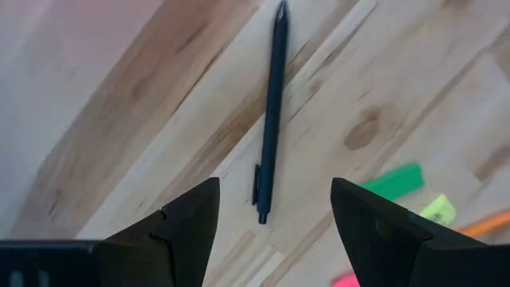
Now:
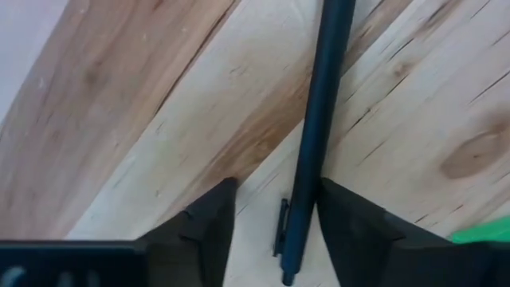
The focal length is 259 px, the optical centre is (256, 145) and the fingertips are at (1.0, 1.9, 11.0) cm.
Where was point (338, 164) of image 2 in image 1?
[285, 142]
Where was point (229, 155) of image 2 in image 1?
[219, 137]
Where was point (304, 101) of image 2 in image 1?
[264, 104]
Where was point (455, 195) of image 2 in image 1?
[355, 160]
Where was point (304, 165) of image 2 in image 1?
[266, 145]
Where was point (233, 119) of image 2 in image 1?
[220, 116]
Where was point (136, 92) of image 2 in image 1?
[163, 99]
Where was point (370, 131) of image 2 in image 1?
[301, 121]
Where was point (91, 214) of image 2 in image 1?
[125, 182]
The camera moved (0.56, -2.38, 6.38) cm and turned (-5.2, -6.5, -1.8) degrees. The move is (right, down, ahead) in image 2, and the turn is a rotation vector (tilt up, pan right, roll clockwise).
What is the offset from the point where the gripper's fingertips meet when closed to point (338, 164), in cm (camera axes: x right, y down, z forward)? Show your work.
In image 1: (285, 142)
Lens distortion: small
Without the rotation = (285, 142) rotated by (5.2, 6.5, 1.8) degrees = (316, 119)
Disparity in y = 119 - 164 = -45 px
Pixels from centre = 119 - 145 = -26 px
Depth = (focal length × move down - pixels from centre × move ahead) / disparity = (259 × (-2.38) - (-26) × 6.38) / (-45) = (-616.42 - (-165.88)) / (-45) = -450.54 / (-45) = 10.0 cm
Right of the camera = (x - centre x) × depth / focal length = (338 - 256) × 10.0 / 259 = 3.2 cm
Down from the camera = (y - centre y) × depth / focal length = (164 - 145) × 10.0 / 259 = 0.7 cm
From the fingertips = (right, down, depth) - fingertips = (3.2, 0.7, 10.0) - (1.0, 1.9, 11.0) = (2.2, -1.2, -1.0) cm
If I closed now, would that point be between the fingertips? maybe
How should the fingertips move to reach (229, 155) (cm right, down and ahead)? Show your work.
In image 1: (219, 137)
Lens distortion: small
Without the rotation = (219, 137) rotated by (5.2, 6.5, 1.8) degrees = (249, 113)
Disparity in y = 113 - 155 = -42 px
Pixels from centre = 113 - 145 = -32 px
Depth = (focal length × move down - pixels from centre × move ahead) / disparity = (259 × (-2.38) - (-32) × 6.38) / (-42) = (-616.42 - (-204.16)) / (-42) = -412.26 / (-42) = 9.8 cm
Right of the camera = (x - centre x) × depth / focal length = (229 - 256) × 9.8 / 259 = -1.0 cm
Down from the camera = (y - centre y) × depth / focal length = (155 - 145) × 9.8 / 259 = 0.4 cm
From the fingertips = (right, down, depth) - fingertips = (-1.0, 0.4, 9.8) - (1.0, 1.9, 11.0) = (-2.0, -1.5, -1.2) cm
If I closed now, would that point be between the fingertips? no
